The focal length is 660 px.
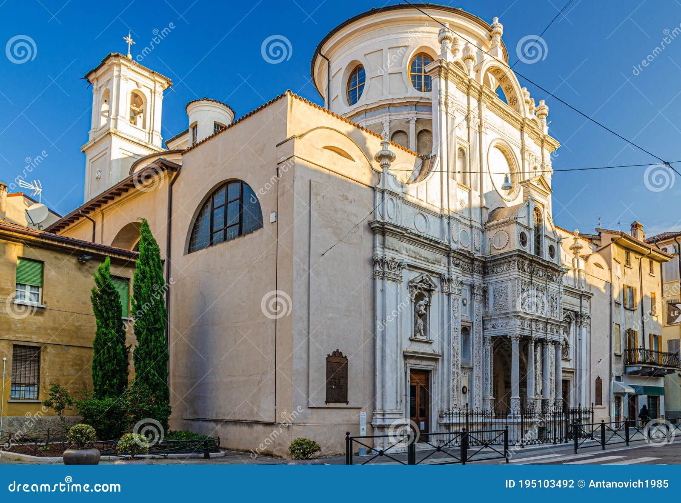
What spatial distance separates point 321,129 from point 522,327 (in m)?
10.9

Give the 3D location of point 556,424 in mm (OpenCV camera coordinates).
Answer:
(8528, 6827, 26234)

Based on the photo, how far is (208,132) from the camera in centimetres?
3362

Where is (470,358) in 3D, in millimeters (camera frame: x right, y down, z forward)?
(4861, 4031, 24875)

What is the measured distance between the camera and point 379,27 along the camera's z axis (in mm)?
31172

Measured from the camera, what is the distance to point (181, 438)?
19156 millimetres

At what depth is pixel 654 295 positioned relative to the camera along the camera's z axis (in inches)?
1603

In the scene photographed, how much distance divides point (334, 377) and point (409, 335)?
378cm

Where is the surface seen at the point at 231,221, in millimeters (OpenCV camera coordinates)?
(-3679, -1001, 22438)

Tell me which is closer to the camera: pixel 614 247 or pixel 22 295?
pixel 22 295

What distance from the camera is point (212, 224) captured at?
23250 mm

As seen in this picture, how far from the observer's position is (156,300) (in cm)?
2042

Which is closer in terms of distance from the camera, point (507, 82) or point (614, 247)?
point (507, 82)

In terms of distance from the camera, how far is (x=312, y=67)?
3534 centimetres

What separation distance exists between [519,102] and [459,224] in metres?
8.69

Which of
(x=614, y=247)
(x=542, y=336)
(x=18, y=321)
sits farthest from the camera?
(x=614, y=247)

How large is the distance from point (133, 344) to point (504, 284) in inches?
540

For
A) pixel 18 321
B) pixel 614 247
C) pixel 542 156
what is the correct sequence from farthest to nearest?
pixel 614 247, pixel 542 156, pixel 18 321

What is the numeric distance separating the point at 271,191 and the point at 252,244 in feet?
5.94

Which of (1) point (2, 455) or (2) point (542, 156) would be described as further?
(2) point (542, 156)

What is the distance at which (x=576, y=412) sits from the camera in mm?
24984

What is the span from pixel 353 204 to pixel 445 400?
25.1 feet

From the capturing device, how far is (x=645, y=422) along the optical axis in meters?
35.1
